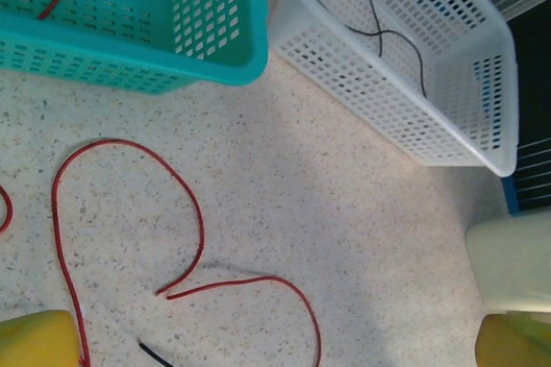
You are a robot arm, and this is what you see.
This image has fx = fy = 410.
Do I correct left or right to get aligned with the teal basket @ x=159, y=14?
Left.

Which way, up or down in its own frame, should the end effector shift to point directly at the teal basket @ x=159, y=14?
Up.

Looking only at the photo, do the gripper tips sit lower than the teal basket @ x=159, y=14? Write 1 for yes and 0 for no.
1.

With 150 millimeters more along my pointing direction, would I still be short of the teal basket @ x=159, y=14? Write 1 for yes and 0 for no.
1

